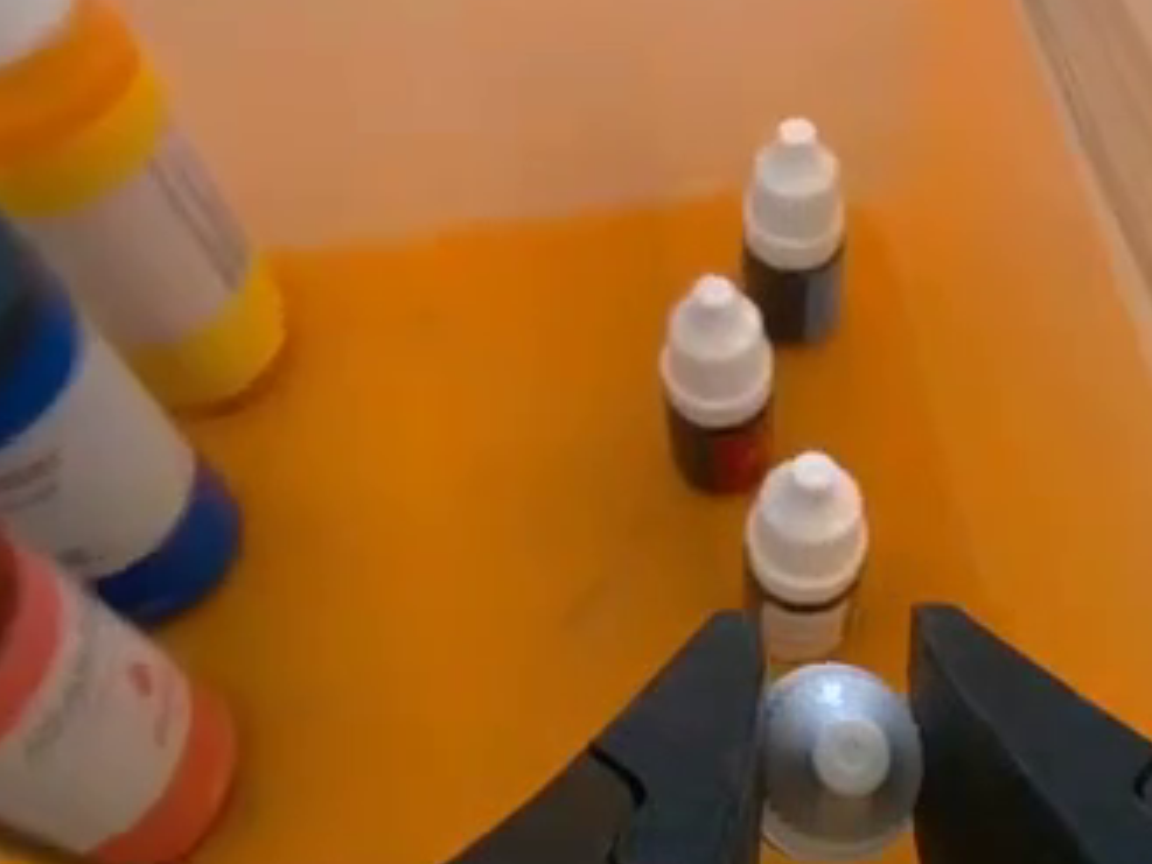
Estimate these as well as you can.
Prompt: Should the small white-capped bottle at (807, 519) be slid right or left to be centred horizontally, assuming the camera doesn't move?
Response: left

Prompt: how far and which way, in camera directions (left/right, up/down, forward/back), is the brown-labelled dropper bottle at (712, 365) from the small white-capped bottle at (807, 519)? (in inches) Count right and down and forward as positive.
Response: (-0.5, -0.9, +0.8)

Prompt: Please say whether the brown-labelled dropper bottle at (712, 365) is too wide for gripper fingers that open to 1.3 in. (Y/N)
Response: N.

